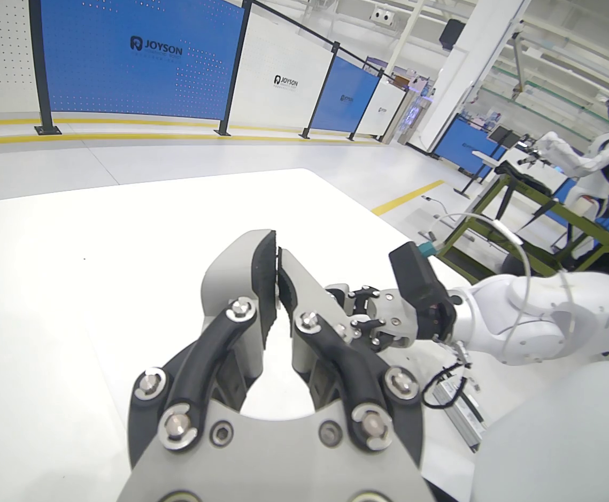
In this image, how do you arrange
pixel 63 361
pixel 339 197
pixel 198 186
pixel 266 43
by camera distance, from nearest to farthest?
pixel 63 361 < pixel 198 186 < pixel 339 197 < pixel 266 43

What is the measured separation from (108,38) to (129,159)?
2.579 feet

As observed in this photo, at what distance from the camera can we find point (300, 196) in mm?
679

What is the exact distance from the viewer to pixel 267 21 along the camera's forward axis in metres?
2.222

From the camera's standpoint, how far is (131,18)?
4.858 ft

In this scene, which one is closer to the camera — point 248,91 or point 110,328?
point 110,328

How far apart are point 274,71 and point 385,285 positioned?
115.25 inches

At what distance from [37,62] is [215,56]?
50.29 inches

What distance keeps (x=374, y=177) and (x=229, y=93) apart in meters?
1.941

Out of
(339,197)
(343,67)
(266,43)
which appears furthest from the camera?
(343,67)

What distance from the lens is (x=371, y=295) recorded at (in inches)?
14.24

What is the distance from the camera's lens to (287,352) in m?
0.321

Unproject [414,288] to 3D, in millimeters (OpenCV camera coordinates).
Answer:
(106, 36, 253)

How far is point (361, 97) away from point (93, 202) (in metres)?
4.670

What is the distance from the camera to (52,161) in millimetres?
1295

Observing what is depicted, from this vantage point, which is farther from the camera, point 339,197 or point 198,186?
point 339,197

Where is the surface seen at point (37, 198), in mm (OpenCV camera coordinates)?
(-407, -81, 339)

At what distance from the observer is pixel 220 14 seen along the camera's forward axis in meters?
1.884

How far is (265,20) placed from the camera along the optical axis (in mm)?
2202

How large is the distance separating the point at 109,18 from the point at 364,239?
211.0 cm

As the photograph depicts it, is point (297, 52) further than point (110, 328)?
Yes

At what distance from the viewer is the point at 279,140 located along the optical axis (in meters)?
2.980

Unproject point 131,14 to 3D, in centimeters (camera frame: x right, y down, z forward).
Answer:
(-110.9, -154.2, 146.5)
